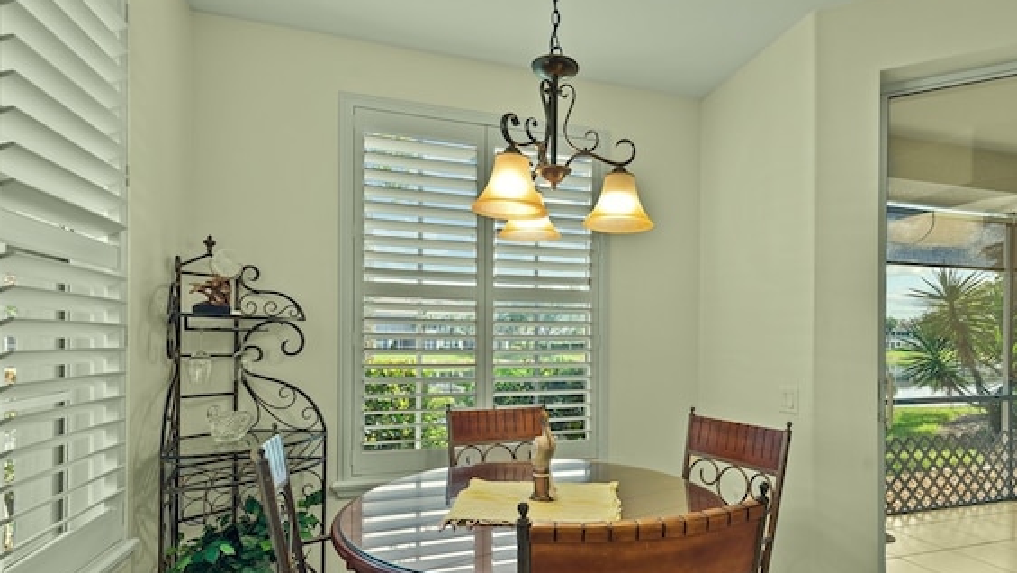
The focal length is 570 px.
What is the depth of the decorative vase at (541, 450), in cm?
180.2
